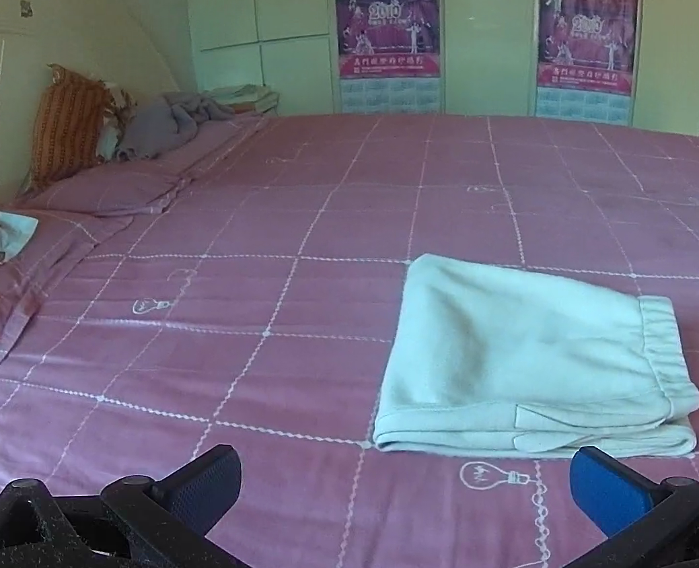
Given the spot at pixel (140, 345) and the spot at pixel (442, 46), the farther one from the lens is the spot at pixel (442, 46).
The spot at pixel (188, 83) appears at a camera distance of 185.7 centimeters.
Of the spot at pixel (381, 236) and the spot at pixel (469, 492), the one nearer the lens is the spot at pixel (469, 492).
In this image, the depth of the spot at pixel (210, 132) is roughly 131.0 centimeters.
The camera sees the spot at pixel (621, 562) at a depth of 6.1 centimeters.
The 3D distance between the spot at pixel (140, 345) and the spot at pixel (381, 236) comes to 37.5 centimeters.
